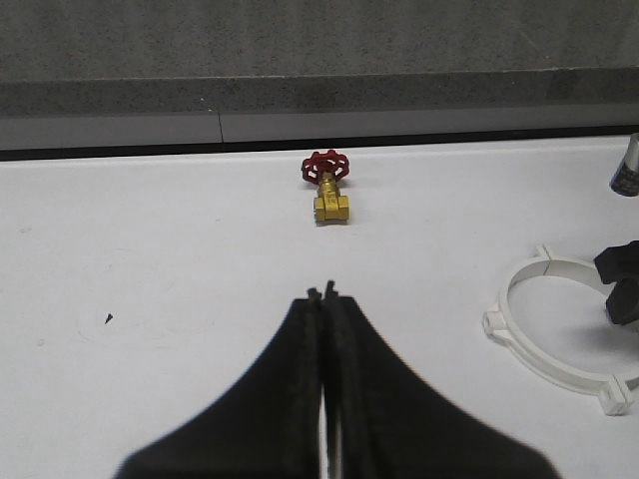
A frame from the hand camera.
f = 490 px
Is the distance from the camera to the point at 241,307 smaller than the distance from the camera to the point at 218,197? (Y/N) Y
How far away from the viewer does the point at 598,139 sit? 61.3 centimeters
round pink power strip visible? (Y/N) N
